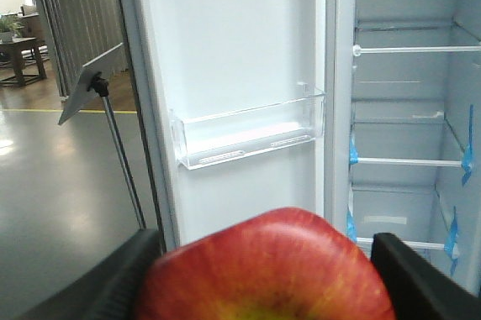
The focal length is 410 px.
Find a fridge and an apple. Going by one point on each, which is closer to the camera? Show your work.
Fridge: at (348, 95), depth ≈ 92.9 cm
Apple: at (275, 292), depth ≈ 8.8 cm
Compare the depths: 8.8 < 92.9
Closer: apple
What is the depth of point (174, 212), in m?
0.763
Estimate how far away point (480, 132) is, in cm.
98.4
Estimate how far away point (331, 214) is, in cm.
95.0
